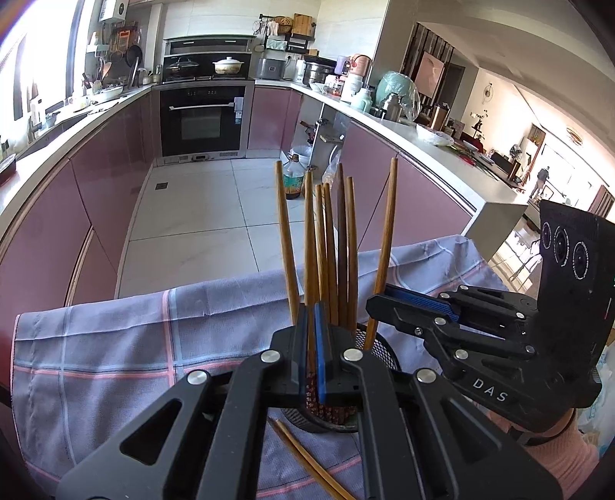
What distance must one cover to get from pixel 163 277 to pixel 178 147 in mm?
1368

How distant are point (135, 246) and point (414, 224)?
148.3 centimetres

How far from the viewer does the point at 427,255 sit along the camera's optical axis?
0.424m

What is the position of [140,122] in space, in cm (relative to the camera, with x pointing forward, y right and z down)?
(125.9, -128.5, -96.3)

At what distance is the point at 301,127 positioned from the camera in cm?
178.8

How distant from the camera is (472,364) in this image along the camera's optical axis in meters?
0.079

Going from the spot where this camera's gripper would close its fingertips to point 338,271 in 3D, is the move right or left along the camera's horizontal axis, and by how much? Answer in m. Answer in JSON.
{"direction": "right", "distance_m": 0.020}

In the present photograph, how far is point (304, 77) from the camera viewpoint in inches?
63.63

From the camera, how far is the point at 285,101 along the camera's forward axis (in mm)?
1842

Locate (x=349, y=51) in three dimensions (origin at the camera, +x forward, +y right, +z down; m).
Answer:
(1.392, 0.325, -1.586)

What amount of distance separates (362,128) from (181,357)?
45.61 inches

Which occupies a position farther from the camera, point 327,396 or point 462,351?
point 462,351

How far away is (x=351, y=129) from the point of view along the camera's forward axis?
1123mm

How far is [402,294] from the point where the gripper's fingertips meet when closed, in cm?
6.5

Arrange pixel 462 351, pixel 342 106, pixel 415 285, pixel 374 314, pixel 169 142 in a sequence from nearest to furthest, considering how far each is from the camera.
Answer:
pixel 462 351, pixel 374 314, pixel 415 285, pixel 342 106, pixel 169 142

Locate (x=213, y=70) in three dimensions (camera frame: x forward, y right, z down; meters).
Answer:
(1.583, -0.881, -1.645)

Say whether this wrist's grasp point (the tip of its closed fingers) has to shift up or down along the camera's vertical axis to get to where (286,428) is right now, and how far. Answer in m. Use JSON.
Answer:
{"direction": "down", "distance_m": 0.143}

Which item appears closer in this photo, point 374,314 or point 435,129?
point 374,314

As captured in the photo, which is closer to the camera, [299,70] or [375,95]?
[375,95]

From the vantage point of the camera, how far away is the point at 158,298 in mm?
242

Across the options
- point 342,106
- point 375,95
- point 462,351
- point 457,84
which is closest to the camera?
point 462,351

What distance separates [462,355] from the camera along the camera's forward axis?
0.283 feet

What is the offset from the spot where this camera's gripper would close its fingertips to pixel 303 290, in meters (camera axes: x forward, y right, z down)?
(0.178, -0.008, 0.020)

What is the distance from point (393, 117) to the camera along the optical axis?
3.628 ft

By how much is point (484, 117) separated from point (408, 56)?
7.277ft

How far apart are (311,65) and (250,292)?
195.8 cm

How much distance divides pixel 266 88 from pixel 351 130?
1.128 meters
